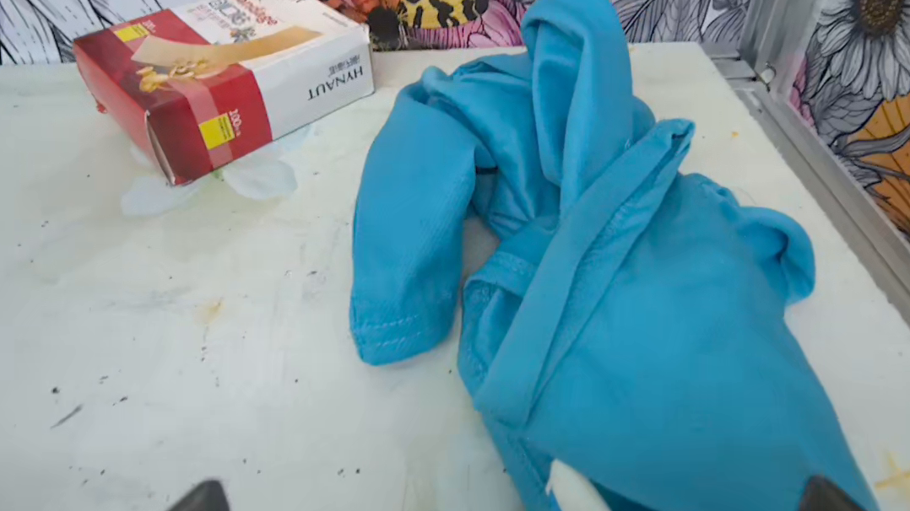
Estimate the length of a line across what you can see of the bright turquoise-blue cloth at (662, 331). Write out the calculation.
Actual span ≈ 15.4 cm
Edge pixels: (502, 462), (796, 223)
Apparent span = sqrt((796 - 502)^2 + (462 - 223)^2) = 379 px
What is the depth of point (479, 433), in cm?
21.6
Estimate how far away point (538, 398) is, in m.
0.178
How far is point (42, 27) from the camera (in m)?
0.407
